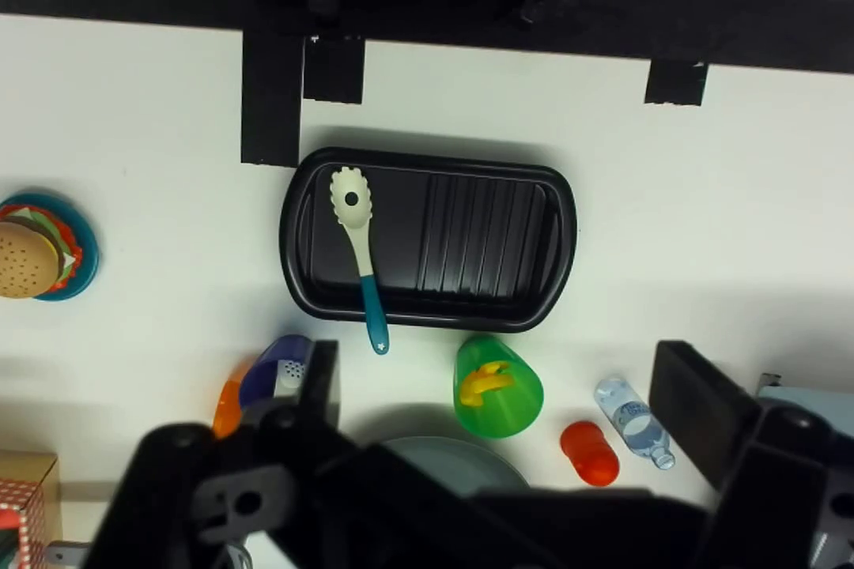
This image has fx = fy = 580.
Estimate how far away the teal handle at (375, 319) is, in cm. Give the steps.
Physical span ≈ 7.2 cm
Edges: (369, 275), (381, 354)
Span in the image = √((381 - 369)² + (354 - 275)²) = 80 px
Distance from the camera = focal length × physical span / span in the image = 580 × 7.2 / 80 = 52.2 cm
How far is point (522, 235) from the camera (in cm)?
52.9
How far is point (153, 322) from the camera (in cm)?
55.2
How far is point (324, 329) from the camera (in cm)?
55.9
